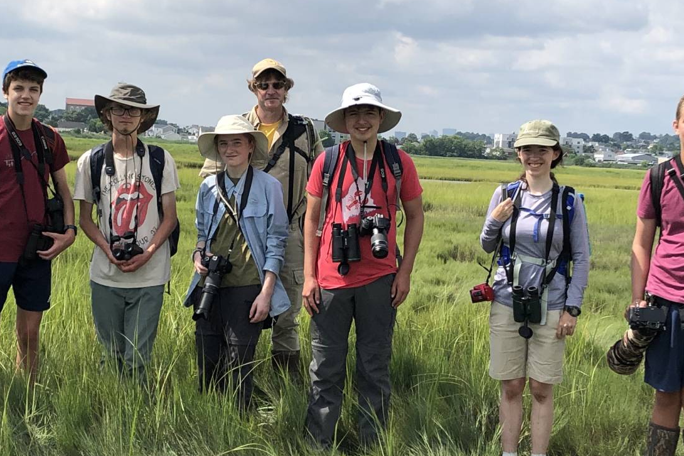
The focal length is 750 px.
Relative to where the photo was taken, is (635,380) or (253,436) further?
(635,380)

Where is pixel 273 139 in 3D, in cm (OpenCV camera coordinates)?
(-42, -53, 448)

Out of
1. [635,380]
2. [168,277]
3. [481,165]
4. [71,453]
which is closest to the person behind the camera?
[71,453]

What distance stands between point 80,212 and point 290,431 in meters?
1.70

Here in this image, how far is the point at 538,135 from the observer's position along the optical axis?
3.69 meters

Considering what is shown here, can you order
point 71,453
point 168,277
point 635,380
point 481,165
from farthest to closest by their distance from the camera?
point 481,165 → point 635,380 → point 168,277 → point 71,453

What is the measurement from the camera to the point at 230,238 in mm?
4052

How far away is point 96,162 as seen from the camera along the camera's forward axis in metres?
4.08

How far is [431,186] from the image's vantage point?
32.5 m

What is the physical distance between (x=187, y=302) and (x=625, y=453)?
250cm

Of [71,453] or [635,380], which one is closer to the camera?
[71,453]

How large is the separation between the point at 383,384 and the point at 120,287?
60.4 inches

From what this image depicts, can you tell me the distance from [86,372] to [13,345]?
0.96 m

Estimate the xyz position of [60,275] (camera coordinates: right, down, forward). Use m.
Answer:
(-2.97, 0.50, 7.74)

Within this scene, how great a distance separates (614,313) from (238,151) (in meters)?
6.74

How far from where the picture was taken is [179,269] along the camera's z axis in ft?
31.1

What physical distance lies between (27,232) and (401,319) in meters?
3.37

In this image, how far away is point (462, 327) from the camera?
245 inches

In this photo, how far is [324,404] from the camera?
3855 mm

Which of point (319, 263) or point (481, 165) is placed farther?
point (481, 165)

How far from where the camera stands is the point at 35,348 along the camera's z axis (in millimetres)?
4295

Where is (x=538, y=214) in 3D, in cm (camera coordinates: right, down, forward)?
(97, -7, 373)

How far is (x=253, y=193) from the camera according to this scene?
403cm
